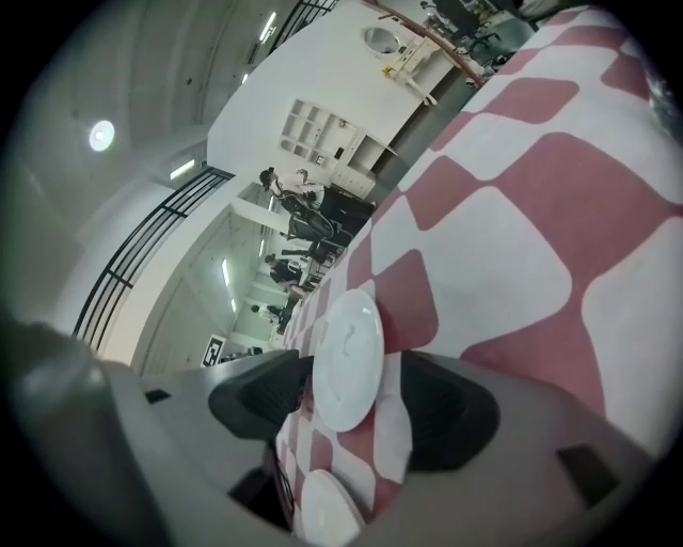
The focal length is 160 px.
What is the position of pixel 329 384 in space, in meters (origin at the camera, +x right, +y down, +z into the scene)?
(-0.024, 0.141, 0.181)

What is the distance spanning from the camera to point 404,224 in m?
0.162

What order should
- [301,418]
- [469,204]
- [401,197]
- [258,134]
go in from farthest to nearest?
[258,134] > [301,418] > [401,197] > [469,204]

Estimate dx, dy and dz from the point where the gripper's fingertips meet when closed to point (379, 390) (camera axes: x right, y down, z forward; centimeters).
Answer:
(3.2, 4.0, 0.4)

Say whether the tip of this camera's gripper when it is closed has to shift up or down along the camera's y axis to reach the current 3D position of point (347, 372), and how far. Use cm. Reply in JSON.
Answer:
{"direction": "down", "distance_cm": 5.4}

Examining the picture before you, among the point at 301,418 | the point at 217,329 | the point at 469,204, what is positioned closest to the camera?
the point at 469,204

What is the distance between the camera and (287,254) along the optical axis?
2.158m

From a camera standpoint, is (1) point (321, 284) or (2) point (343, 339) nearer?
(2) point (343, 339)

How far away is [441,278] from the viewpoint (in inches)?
3.99

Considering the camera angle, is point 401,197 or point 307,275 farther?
point 307,275

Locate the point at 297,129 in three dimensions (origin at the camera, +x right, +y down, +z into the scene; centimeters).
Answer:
(-92.4, -260.0, 227.0)

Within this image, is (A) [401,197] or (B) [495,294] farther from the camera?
(A) [401,197]

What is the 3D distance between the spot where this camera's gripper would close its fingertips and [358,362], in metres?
0.057

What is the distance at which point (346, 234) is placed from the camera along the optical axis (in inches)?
96.48

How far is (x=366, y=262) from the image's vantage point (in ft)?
0.703

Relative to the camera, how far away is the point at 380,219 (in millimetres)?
221

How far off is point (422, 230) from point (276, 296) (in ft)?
21.340

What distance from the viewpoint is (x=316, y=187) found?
6.711ft

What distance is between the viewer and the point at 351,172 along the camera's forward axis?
8.185ft

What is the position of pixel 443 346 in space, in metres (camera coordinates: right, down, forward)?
(0.056, 0.043, 0.082)

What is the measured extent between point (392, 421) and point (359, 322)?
3.93 inches

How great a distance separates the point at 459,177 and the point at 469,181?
13mm

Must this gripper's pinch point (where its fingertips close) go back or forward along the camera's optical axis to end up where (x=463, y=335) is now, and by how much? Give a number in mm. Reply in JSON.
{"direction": "back", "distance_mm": 33}

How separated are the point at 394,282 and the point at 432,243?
5.0 centimetres

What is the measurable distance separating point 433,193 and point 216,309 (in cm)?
554.8

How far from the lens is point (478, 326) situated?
6.8 centimetres

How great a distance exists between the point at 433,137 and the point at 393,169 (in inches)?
31.83
